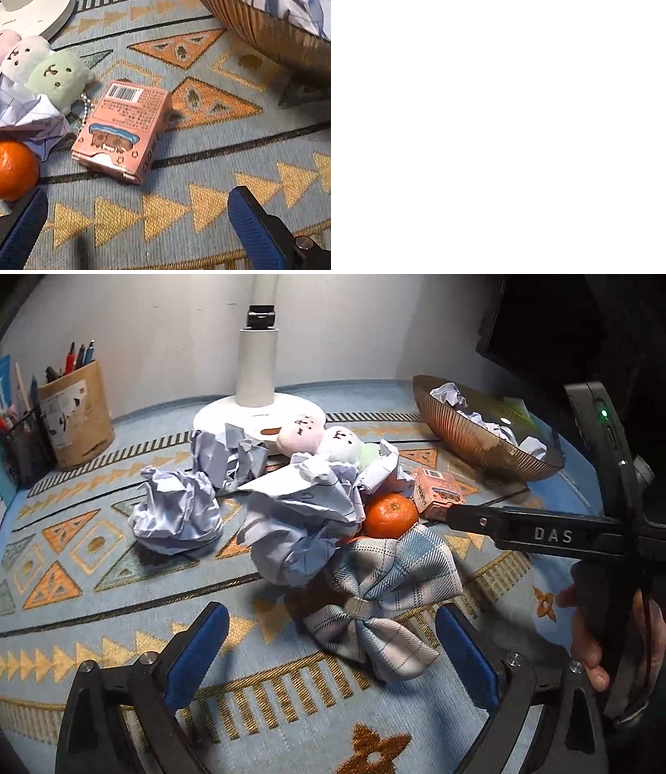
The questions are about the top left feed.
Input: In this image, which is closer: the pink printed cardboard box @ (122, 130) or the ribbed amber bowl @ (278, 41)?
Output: the ribbed amber bowl
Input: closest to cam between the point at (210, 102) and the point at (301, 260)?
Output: the point at (301, 260)
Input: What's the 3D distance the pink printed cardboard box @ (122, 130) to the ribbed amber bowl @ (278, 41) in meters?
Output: 0.095 m
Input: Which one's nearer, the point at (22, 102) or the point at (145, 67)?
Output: the point at (22, 102)
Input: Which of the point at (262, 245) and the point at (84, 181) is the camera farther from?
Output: the point at (84, 181)
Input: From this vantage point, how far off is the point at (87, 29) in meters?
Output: 0.226 m
